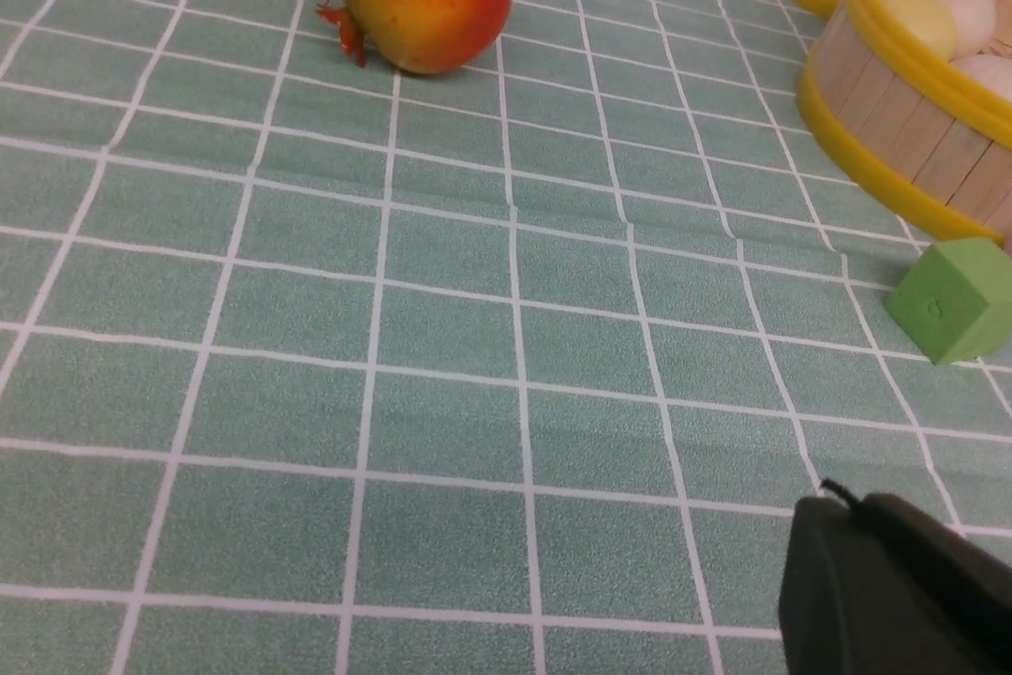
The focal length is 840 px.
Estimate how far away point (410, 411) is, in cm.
23.5
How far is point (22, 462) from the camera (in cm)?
19.5
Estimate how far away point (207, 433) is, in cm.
21.3
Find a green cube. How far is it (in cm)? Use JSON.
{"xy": [962, 298], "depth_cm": 30.2}
